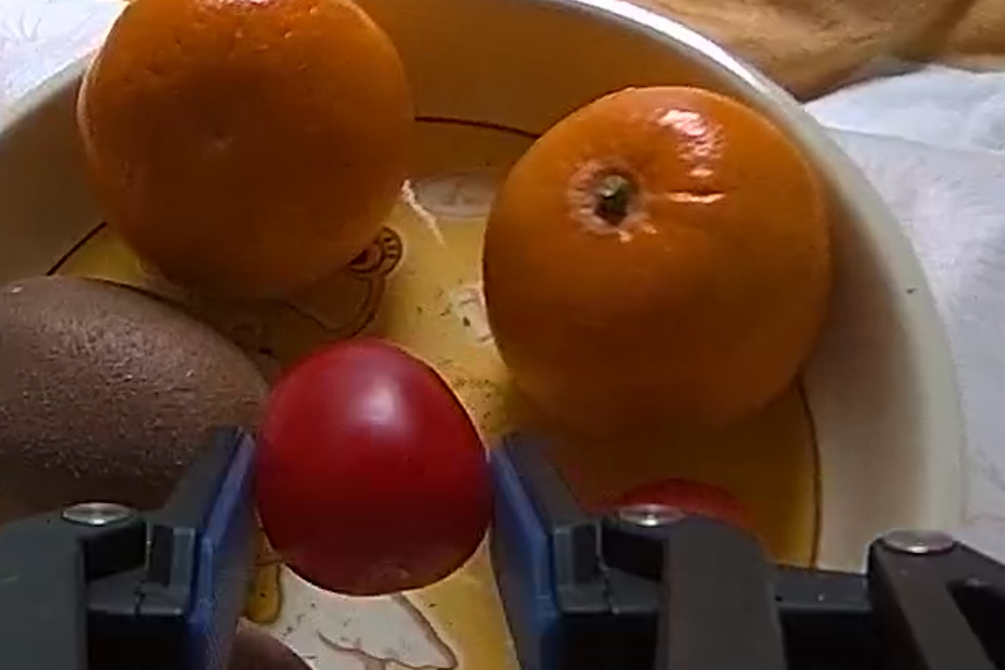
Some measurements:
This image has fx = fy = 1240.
- Is the mandarin at pixel (660, 238) more than 2 cm wide, edge to edge? Yes or no?
- Yes.
- Where along the depth axis is the tomato at pixel (367, 469), counting from the camera? Use a full sentence.
- The distance between the lens and the tomato at pixel (367, 469) is 13.3 cm.
